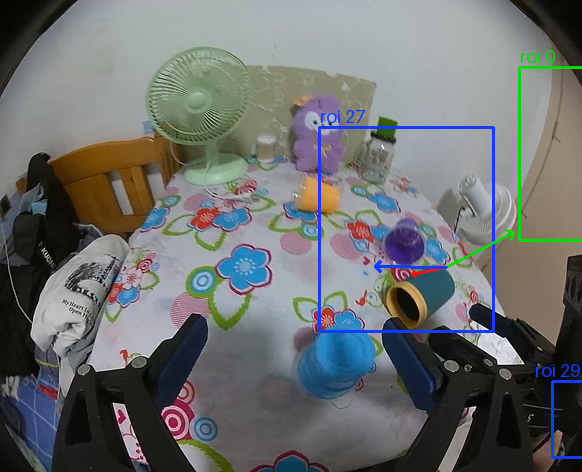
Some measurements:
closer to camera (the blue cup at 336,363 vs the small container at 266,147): the blue cup
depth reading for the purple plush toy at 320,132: 20.0 inches
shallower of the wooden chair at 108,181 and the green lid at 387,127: the green lid
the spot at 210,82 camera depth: 11.9 inches
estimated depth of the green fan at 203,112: 13.3 inches
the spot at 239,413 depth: 7.3 inches
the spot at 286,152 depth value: 24.8 inches
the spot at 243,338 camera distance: 9.8 inches
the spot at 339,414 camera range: 7.5 inches
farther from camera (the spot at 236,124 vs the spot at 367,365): the spot at 236,124
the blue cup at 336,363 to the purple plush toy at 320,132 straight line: 20.7 inches
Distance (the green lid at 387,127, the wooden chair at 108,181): 34.8 inches
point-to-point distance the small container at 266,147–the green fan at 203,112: 9.9 inches
